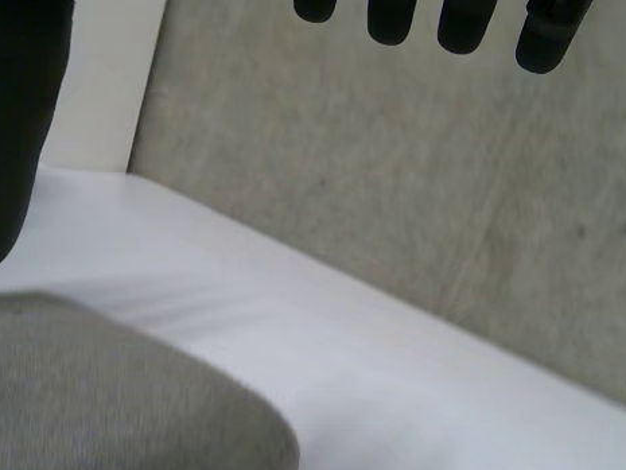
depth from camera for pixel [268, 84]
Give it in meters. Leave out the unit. 0.75
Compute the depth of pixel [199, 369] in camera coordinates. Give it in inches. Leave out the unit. 13
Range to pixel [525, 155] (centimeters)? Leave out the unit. 58
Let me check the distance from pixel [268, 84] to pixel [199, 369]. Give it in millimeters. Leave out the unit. 518
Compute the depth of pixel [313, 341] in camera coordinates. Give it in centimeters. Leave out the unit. 46
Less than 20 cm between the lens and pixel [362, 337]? No.
